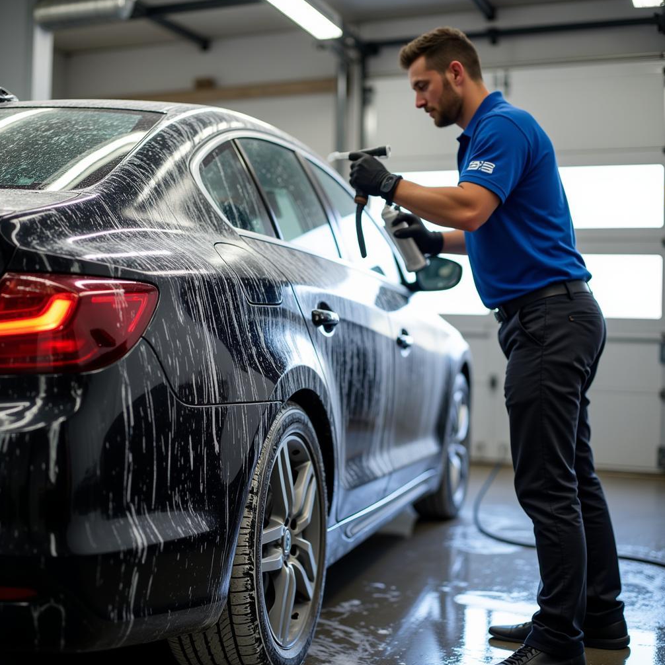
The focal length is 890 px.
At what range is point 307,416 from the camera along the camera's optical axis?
246cm

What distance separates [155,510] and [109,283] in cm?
44

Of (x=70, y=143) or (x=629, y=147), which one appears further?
(x=629, y=147)

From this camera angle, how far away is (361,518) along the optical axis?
3.06 metres

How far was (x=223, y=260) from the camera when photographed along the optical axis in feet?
6.82

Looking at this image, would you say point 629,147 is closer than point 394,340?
No

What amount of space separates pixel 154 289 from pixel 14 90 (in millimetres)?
5233

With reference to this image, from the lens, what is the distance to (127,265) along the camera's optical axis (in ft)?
5.63

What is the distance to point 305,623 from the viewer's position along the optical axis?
250 cm

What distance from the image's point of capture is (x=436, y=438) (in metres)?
4.23

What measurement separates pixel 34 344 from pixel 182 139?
90 cm

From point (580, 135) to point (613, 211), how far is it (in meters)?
0.74

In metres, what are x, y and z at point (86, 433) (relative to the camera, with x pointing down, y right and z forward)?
(0.18, -0.43, 1.56)

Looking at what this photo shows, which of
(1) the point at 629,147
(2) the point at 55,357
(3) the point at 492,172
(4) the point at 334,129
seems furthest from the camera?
(4) the point at 334,129

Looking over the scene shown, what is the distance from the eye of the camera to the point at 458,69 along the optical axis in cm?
279

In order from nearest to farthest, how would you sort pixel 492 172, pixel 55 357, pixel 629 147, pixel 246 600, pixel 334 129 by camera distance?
1. pixel 55 357
2. pixel 246 600
3. pixel 492 172
4. pixel 629 147
5. pixel 334 129

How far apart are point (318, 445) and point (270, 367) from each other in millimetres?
500

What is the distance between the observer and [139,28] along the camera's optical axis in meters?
9.40

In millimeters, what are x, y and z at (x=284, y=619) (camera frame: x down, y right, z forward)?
(760, -127, 2360)

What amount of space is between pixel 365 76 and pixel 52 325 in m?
7.61

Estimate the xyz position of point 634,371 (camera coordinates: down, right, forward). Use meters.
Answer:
(0.33, 2.59, 7.61)

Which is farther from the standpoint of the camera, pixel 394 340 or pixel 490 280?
pixel 394 340

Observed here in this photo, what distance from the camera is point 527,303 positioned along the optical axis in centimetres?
262
